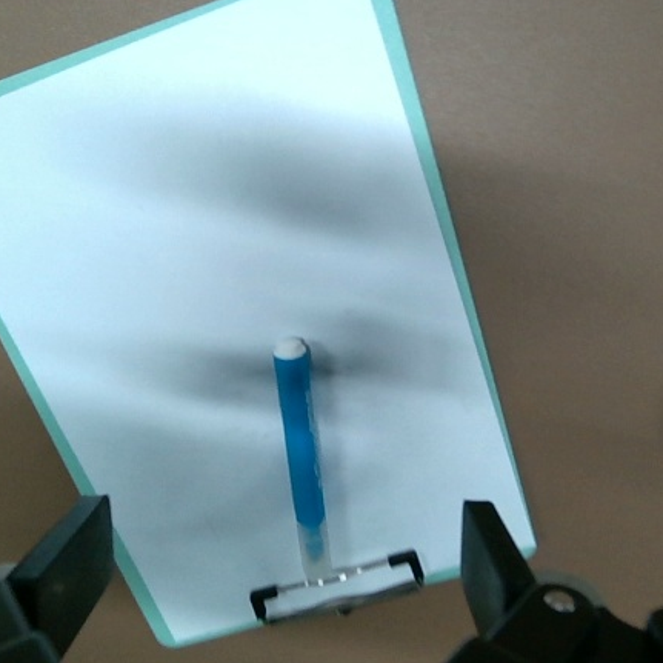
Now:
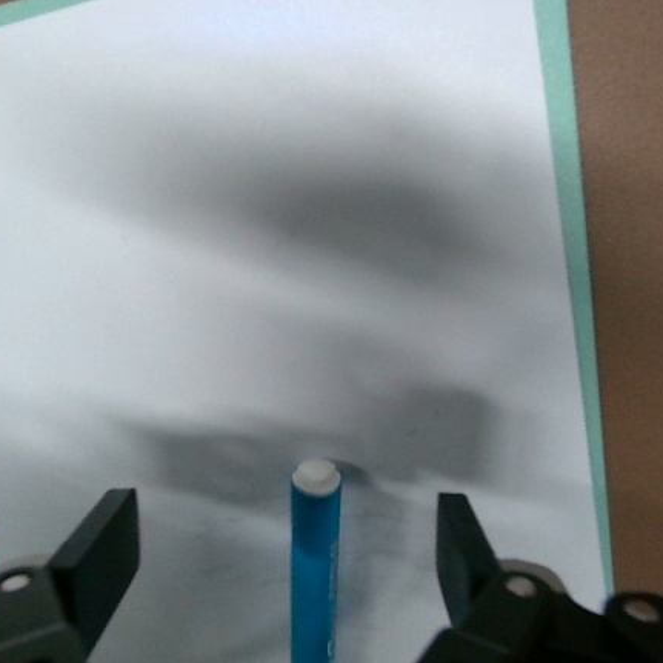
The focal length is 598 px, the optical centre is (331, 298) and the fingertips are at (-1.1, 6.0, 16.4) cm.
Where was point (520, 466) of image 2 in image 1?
[432, 359]
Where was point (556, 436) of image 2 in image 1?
[451, 334]
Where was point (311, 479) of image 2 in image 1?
[285, 350]
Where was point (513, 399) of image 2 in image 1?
[418, 309]
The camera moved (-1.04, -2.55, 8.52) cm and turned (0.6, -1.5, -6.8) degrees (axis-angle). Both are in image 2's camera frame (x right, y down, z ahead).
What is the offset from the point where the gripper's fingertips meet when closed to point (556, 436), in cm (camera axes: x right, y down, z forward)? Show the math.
In image 1: (451, 334)
Lens distortion: small
Corrected for the turn = (451, 334) rotated by (-0.6, 1.5, 6.8) degrees = (462, 355)
Parallax in x = 462 − 556 = -94 px
Pixels from centre = 462 − 331 = 131 px
Depth = (focal length × move right − pixels from centre × move ahead) / parallax = (598 × (-1.04) − 131 × 8.52) / (-94) = (-621.92 − 1116.12) / (-94) = -1738.04 / (-94) = 18.5 cm
Right of the camera = (x − centre x) × depth / focal length = (556 − 331) × 18.5 / 598 = 7.0 cm
Down from the camera = (y − centre y) × depth / focal length = (436 − 298) × 18.5 / 598 = 4.3 cm
Offset = (right, down, depth) − fingertips = (7.0, 4.3, 18.5) − (-1.1, 6.0, 16.4) = (8.1, -1.7, 2.1) cm
If I closed now, would that point be between the fingertips? no
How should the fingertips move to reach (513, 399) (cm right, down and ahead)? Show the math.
In image 1: (418, 309)
Lens distortion: small
Corrected for the turn = (418, 309) rotated by (-0.6, 1.5, 6.8) degrees = (432, 327)
Parallax in x = 432 − 513 = -81 px
Pixels from centre = 432 − 331 = 101 px
Depth = (focal length × move right − pixels from centre × move ahead) / parallax = (598 × (-1.04) − 101 × 8.52) / (-81) = (-621.92 − 860.52) / (-81) = -1482.44 / (-81) = 18.3 cm
Right of the camera = (x − centre x) × depth / focal length = (513 − 331) × 18.3 / 598 = 5.6 cm
Down from the camera = (y − centre y) × depth / focal length = (399 − 298) × 18.3 / 598 = 3.1 cm
Offset = (right, down, depth) − fingertips = (5.6, 3.1, 18.3) − (-1.1, 6.0, 16.4) = (6.7, -2.9, 1.9) cm
If I closed now, would that point be between the fingertips? no
